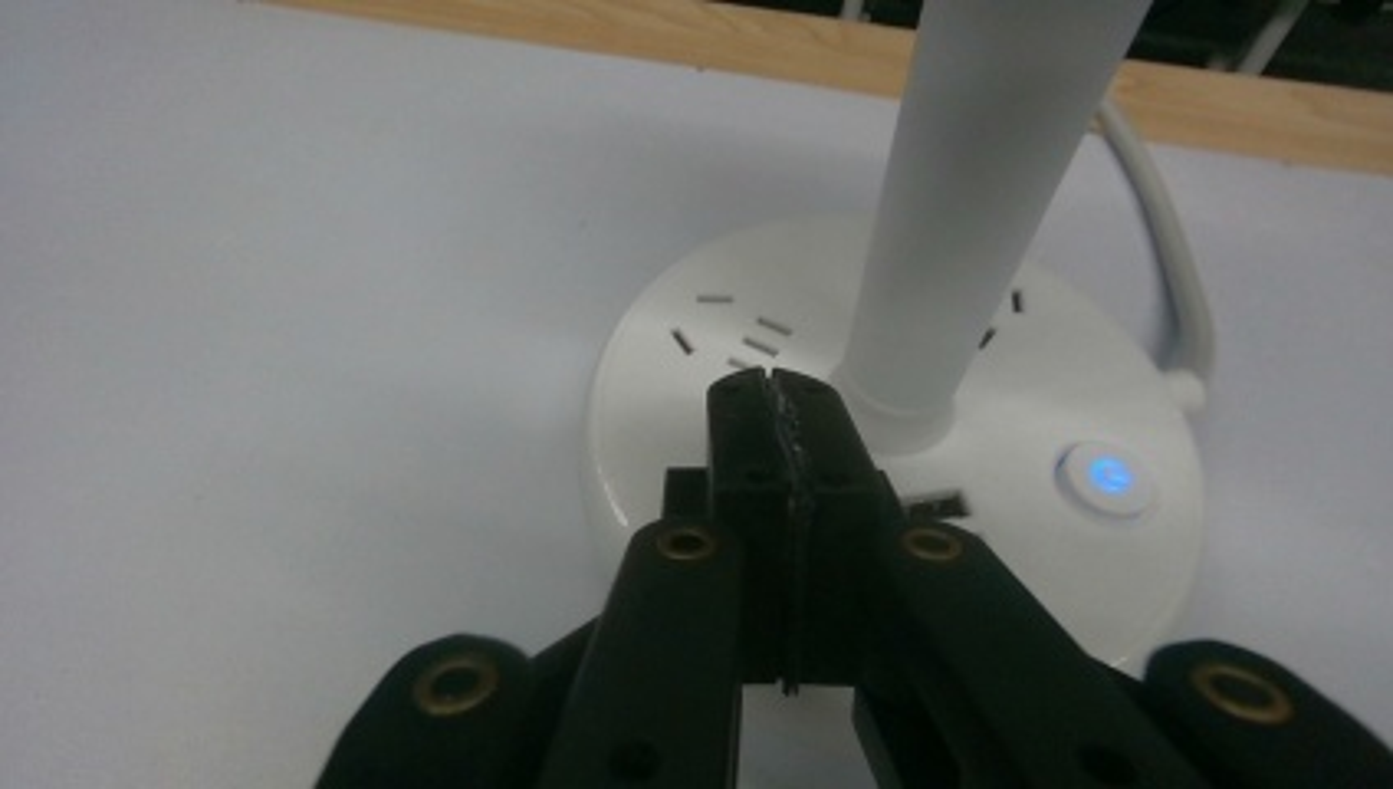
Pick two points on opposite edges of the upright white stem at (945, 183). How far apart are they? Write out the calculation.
True size ~ 2.1 cm
Opposite edges: (892, 158), (1037, 228)
Size in the image = sqrt((1037 - 892)**2 + (228 - 158)**2) = 161 px
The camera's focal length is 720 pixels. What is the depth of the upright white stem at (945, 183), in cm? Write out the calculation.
Distance = focal length * true size / size in the image = 720 * 2.1 / 161 = 9.4 cm
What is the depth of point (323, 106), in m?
0.250
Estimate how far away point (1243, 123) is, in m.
0.284
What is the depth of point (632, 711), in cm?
5.2
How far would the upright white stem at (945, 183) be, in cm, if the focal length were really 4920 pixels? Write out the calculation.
Distance = focal length * true size / size in the image = 4920 * 2.1 / 161 = 64.2 cm
